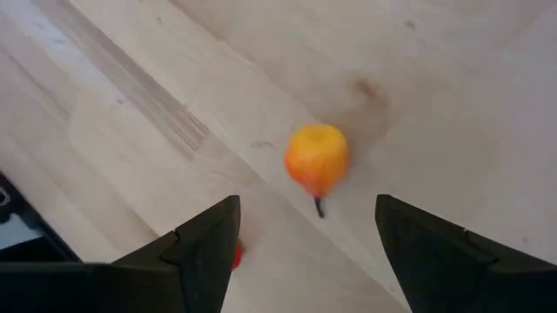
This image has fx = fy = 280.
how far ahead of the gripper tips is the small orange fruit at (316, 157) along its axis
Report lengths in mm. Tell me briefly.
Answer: Approximately 23 mm.
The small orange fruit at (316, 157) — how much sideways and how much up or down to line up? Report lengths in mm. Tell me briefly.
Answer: Approximately 6 mm to the right and 10 mm up.
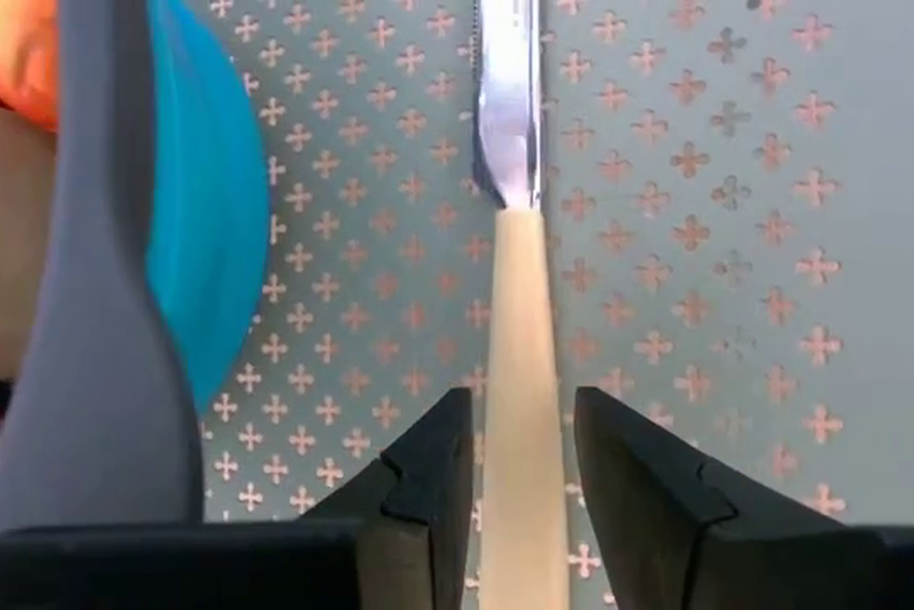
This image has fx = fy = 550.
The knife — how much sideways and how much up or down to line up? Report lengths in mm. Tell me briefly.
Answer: Approximately 1 mm to the right and 20 mm down.
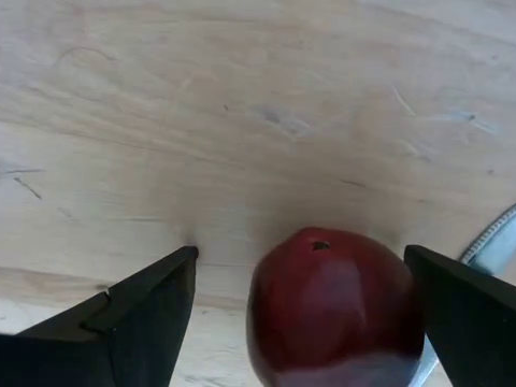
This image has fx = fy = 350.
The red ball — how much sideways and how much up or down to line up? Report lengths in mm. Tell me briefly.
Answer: Approximately 7 mm to the right and 2 mm down.
